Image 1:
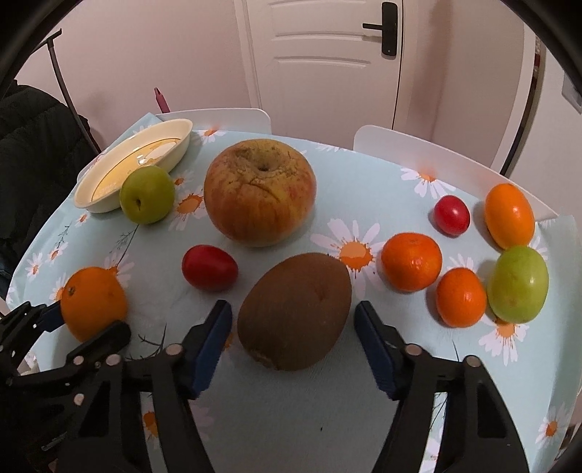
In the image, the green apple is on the left.
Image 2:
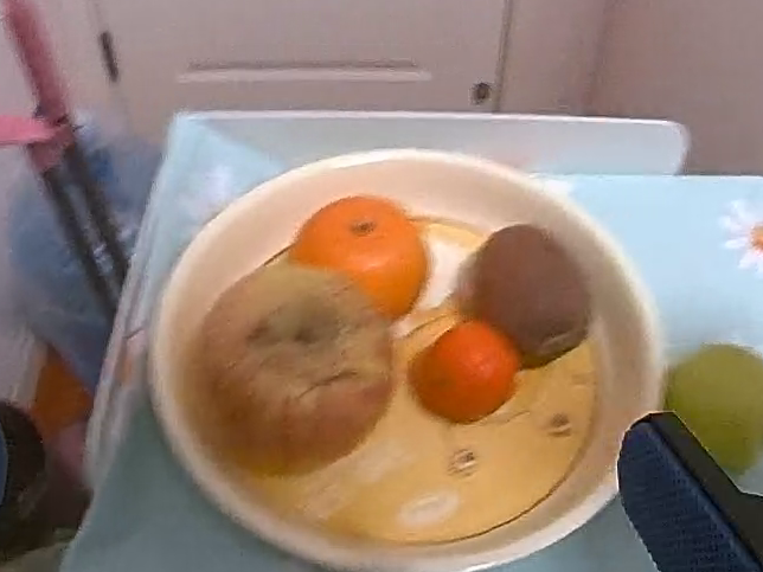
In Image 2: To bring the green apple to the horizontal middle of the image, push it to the left.
